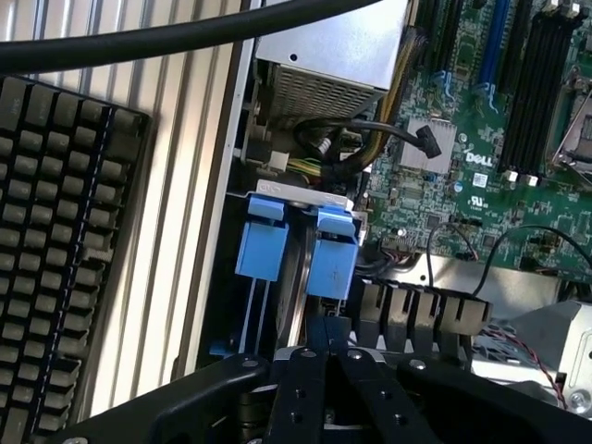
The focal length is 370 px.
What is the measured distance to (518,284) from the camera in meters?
0.360

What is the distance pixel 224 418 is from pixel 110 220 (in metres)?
0.235

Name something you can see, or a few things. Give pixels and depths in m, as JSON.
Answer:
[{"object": "green motherboard", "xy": [518, 111], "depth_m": 0.327}, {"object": "silver power supply", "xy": [324, 55], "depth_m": 0.160}, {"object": "disk", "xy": [333, 260], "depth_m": 0.179}]

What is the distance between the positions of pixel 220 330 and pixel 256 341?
2.3cm

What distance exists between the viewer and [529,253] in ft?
1.134

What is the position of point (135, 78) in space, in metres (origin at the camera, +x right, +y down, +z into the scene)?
(-0.136, -0.126, 0.307)

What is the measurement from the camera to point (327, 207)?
6.97 inches

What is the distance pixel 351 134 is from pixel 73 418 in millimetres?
345

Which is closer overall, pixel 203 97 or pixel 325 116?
pixel 325 116

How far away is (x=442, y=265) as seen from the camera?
0.349 metres

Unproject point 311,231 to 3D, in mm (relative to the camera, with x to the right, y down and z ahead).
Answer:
(8, 3, 179)

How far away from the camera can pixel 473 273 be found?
1.153 feet

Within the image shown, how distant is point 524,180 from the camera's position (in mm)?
320

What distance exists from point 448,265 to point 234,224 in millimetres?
251

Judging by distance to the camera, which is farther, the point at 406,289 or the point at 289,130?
the point at 289,130

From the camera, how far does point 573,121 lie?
0.312m

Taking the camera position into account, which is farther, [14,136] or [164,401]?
[14,136]

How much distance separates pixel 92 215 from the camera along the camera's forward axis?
281 millimetres
